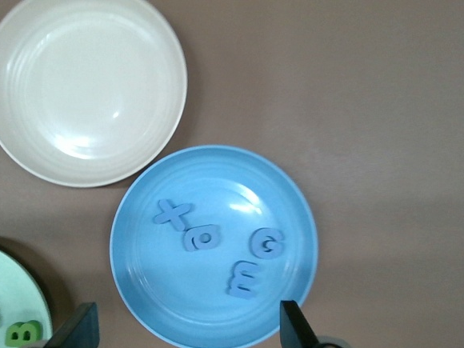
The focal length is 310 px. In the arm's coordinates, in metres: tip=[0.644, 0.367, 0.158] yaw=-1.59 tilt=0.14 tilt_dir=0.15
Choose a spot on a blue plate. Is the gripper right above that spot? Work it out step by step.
Blue plate: at (214, 244)
Spot straight below the gripper: (201, 255)
Error right in the image ≈ 0.013 m
Error up in the image ≈ 0.011 m
Image right, in the arm's axes = (cos(yaw), sin(yaw)) = (cos(-1.59), sin(-1.59)) = (-0.019, -1.000)
Image up, in the arm's axes = (-sin(yaw), cos(yaw)) = (1.000, -0.019)
Move = error right * image right + error up * image up = 0.013 * (-0.019, -1.000) + 0.011 * (1.000, -0.019) = (0.011, -0.013) m
Goal = tip + move = (0.644, 0.367) + (0.011, -0.013) = (0.655, 0.354) m
Length of the move = sqrt(0.011^2 + (-0.013)^2) = 0.017 m
Lined up (within 0.02 m)? 0.017 < 0.02, so yes
